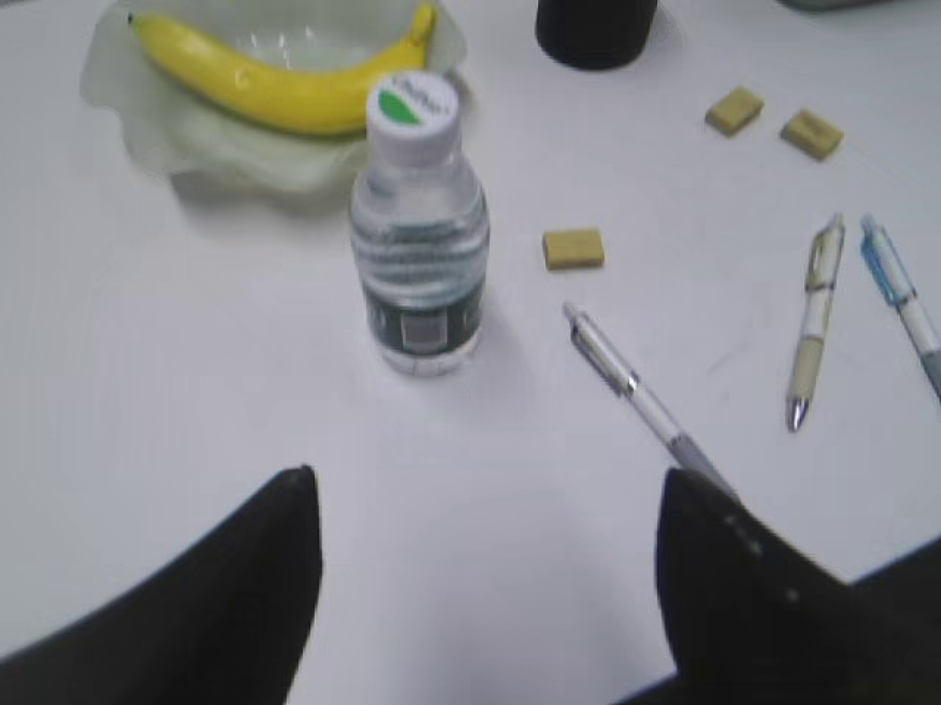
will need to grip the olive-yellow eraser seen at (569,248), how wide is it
23 millimeters
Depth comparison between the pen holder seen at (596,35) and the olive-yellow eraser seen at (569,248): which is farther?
the pen holder
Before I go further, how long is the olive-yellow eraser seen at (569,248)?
32 millimeters
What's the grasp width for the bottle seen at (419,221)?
55 millimeters
